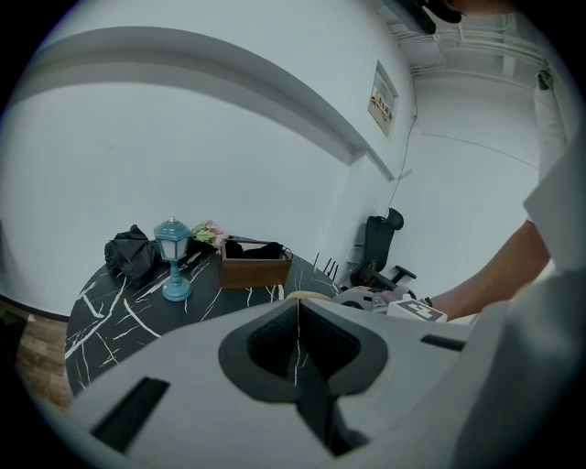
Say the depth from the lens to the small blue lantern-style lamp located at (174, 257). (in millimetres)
224 millimetres
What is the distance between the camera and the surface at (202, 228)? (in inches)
18.0 inches
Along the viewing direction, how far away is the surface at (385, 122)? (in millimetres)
837 millimetres
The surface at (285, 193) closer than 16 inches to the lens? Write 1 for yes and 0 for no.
0
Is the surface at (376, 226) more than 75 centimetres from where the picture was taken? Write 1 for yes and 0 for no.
1
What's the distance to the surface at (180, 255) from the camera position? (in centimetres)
23.7 centimetres
